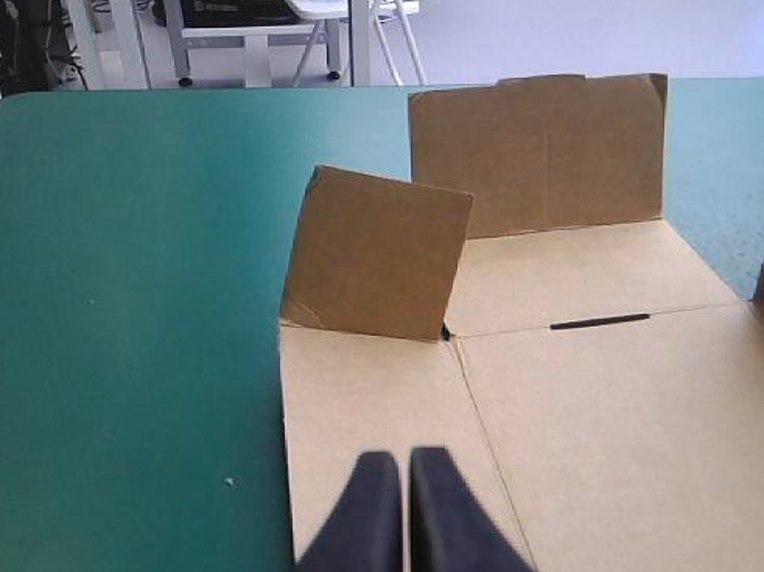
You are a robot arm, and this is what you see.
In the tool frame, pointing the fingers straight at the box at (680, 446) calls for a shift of 14 centimetres right and 13 centimetres down.
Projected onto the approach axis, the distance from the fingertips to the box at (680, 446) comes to 23 centimetres.
